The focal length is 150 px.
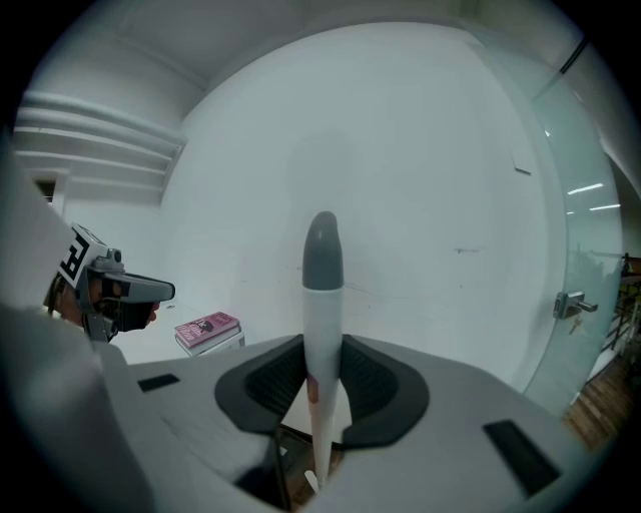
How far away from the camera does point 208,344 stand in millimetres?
472

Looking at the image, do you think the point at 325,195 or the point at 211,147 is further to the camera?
the point at 211,147

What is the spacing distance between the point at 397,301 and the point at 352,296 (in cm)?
13.4

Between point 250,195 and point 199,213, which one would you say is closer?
point 250,195

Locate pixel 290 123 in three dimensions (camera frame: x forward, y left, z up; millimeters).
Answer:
(469, 119, 527)

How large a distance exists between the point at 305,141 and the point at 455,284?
660 mm

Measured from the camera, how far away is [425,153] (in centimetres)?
33.8

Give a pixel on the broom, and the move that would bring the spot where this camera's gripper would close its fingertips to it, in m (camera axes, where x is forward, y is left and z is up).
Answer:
(324, 285), offset (-0.025, -0.008, 0.039)

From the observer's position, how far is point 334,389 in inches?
3.69

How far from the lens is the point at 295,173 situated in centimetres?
47.8

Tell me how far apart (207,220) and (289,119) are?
0.614 metres

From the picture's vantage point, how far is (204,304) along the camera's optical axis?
72.9 cm

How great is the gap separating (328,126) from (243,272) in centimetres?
63.8

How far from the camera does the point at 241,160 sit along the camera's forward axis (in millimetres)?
559

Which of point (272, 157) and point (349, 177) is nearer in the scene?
point (349, 177)

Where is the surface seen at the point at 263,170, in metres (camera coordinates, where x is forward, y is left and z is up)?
(0.522, 0.225, 0.343)

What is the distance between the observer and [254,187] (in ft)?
1.771

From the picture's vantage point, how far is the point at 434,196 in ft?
1.134
